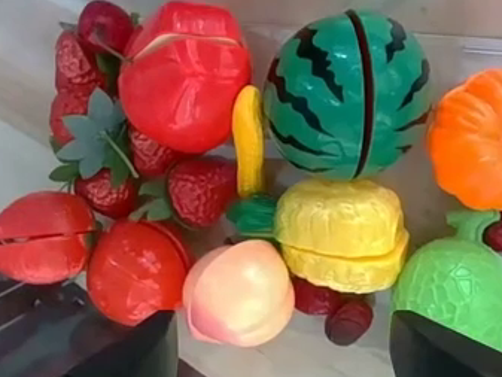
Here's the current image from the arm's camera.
If paper is unrolled rightward across the image from beyond both, which of the yellow banana @ (248, 122) or the small watermelon @ (347, 93) vanishes under it second?
a: the small watermelon b: the yellow banana
Answer: a
Would a small pan to the left move the small watermelon @ (347, 93) closer to the edge of the picture?
a: yes b: no
Answer: a
